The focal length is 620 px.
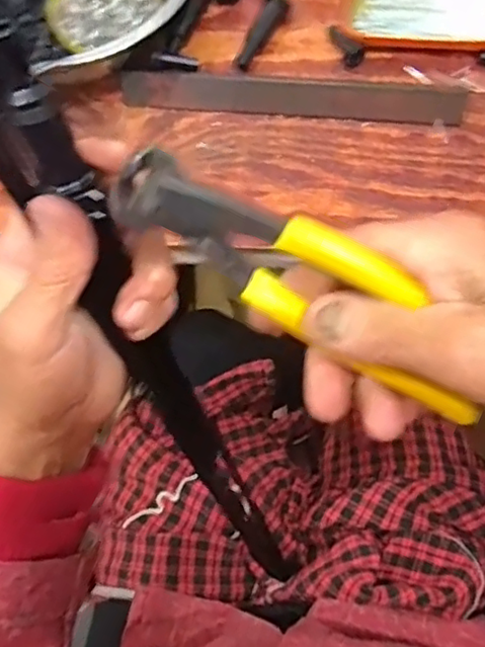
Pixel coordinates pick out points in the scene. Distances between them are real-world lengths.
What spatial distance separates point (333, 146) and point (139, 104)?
0.162 meters

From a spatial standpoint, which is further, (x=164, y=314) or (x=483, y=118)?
(x=483, y=118)

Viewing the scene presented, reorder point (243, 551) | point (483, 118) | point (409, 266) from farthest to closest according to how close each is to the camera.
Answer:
point (243, 551), point (483, 118), point (409, 266)

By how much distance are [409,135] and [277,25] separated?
0.475ft

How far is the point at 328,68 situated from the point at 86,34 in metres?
0.193

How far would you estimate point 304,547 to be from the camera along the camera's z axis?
0.547m

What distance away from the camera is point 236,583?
1.801 ft

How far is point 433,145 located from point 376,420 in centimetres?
31.5

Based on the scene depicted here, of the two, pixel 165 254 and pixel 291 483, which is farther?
pixel 291 483

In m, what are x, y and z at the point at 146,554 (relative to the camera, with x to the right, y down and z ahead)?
(-0.083, 0.201, 0.551)

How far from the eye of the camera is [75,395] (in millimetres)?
282

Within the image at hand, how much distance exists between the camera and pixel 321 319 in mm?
222

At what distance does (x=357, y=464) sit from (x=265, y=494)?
0.107 meters

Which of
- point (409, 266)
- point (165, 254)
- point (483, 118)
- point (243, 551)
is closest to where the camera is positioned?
point (409, 266)

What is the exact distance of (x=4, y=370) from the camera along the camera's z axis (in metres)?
0.260

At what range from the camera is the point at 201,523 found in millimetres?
549

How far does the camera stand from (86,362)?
0.281 m

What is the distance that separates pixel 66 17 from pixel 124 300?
33.0 centimetres

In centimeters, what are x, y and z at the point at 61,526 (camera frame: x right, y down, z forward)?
(-9.0, 10.1, 32.0)

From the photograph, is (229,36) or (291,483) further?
(291,483)

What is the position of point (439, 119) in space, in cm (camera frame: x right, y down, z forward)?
(15.3, -15.8, 46.8)

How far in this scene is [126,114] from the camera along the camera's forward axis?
0.498 m

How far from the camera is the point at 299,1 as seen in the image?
20.25 inches
